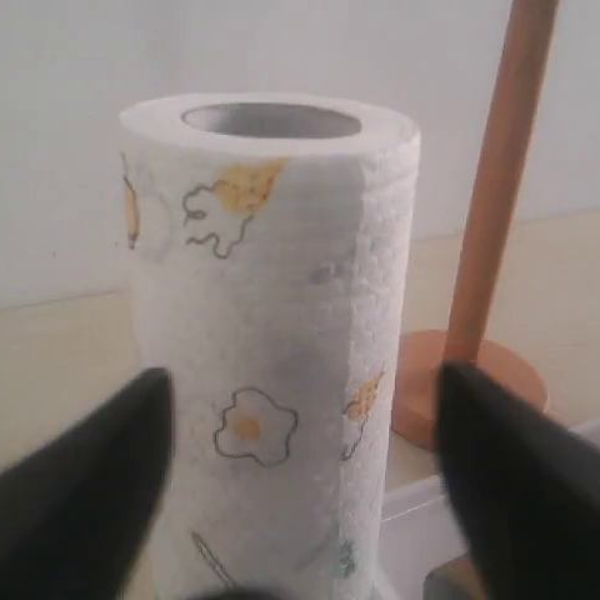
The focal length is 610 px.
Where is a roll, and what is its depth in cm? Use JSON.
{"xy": [271, 249], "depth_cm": 14.2}
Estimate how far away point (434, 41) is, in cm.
60.3
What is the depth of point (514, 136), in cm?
33.7
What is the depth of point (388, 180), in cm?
14.7
